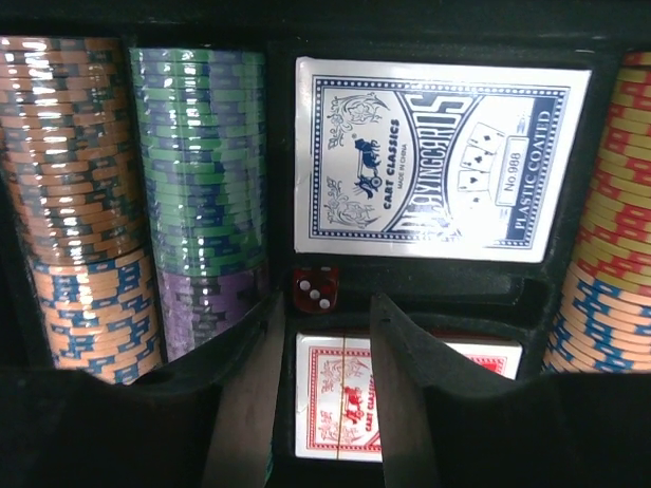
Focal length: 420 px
What distance is the spot at (207, 283) from the camera at? 135 mm.
Is the red card deck located at (335, 407) set back farther from the camera than the blue card deck located at (435, 160)? True or false? True.
please estimate depth for the red die located at (316, 288) 158 mm.
Let me know the depth of the spot at (135, 185). 141 mm.
Please tell me the depth of the spot at (441, 251) as seen from the camera. 149 mm.
Distance of the spot at (490, 82) from the lens? 126 mm.
What's the length of the vector from the red card deck located at (335, 407) to the spot at (490, 82)? 138 mm.
